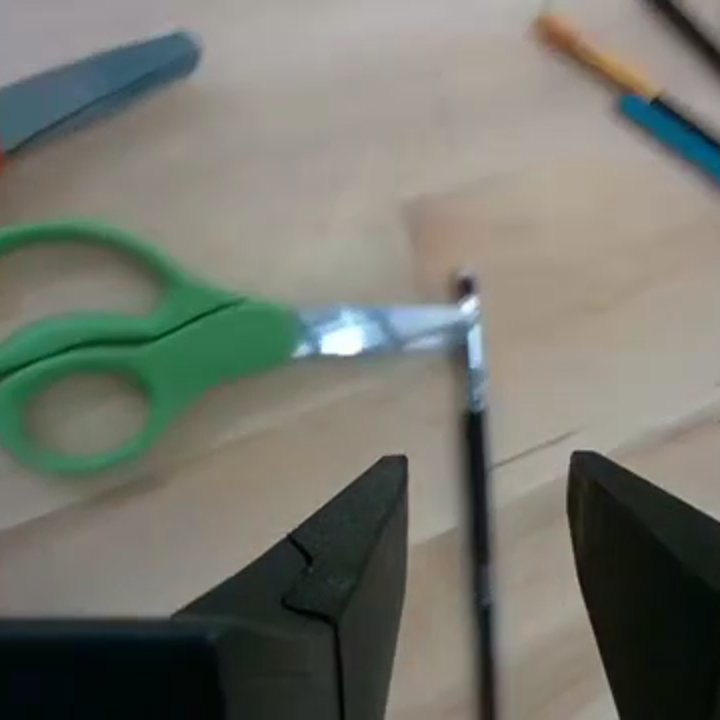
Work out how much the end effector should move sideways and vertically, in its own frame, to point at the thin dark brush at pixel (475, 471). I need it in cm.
right 0.2; down 3.5
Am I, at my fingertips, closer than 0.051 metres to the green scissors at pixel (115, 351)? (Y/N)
N
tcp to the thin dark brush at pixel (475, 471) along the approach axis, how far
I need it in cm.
6.5
